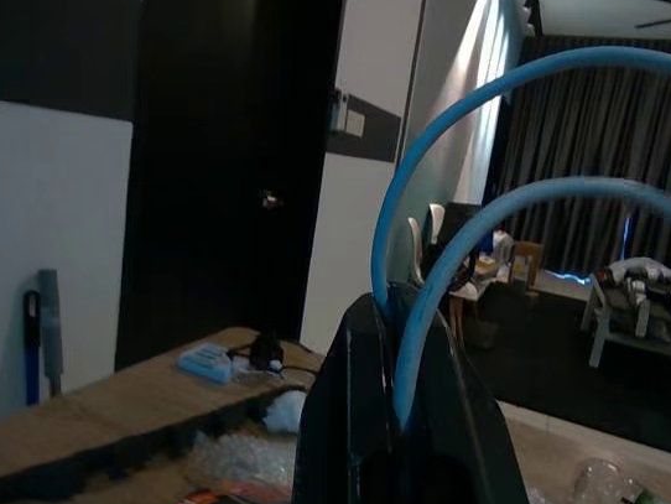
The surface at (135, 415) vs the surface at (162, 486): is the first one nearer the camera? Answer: no
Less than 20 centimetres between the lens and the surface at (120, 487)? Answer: no
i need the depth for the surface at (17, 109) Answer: 80.3 centimetres
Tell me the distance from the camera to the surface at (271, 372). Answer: 67.8 centimetres
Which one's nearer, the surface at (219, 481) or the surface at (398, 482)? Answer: the surface at (398, 482)
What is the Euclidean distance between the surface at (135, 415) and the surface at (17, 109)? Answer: 56.8 centimetres
